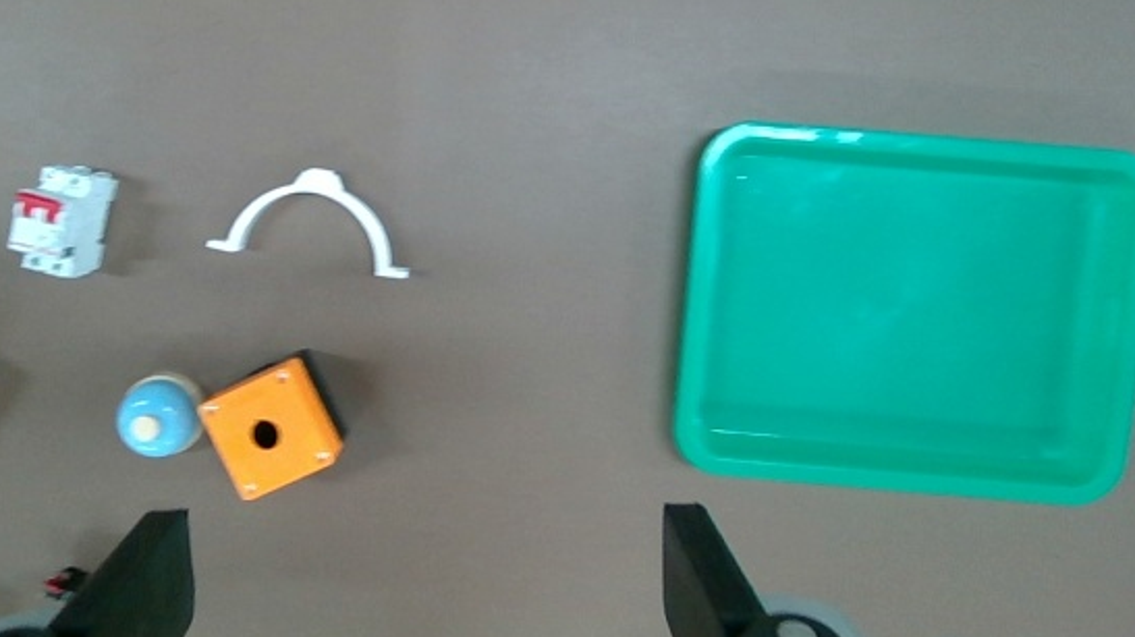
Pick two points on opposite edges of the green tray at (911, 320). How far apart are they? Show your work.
Real span ~ 26.3 cm
Edge pixels: (899, 488), (928, 136)
Span in pixels = sqrt((928 - 899)**2 + (488 - 136)**2) = 353 px
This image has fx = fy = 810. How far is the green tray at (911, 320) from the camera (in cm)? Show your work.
Distance from the camera = focal length * real span / span in pixels = 810 * 26.3 / 353 = 60.3 cm
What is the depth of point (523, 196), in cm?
61.7
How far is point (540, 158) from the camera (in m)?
0.614
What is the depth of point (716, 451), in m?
0.604
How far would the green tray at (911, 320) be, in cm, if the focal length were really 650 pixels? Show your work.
Distance from the camera = focal length * real span / span in pixels = 650 * 26.3 / 353 = 48.4 cm
